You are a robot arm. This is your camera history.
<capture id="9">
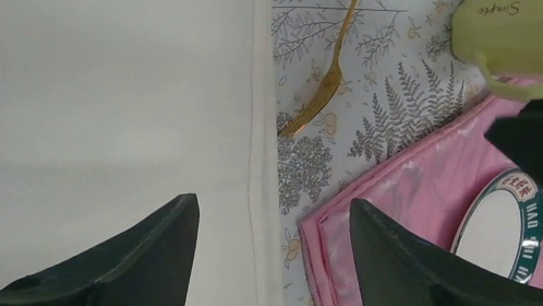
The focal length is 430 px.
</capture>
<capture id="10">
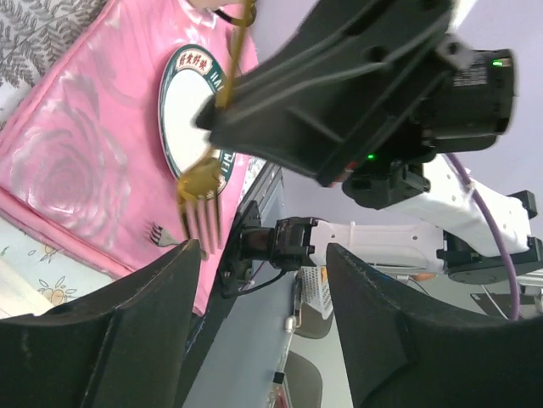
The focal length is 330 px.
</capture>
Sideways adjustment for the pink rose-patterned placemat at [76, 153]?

Left 15.4 cm.

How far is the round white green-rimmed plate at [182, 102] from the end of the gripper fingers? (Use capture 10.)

32.7 cm.

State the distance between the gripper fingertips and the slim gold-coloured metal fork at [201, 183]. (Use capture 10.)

3.9 cm.

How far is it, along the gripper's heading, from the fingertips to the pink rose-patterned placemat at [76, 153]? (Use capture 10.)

12.5 cm.

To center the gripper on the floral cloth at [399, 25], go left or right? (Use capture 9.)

Right.

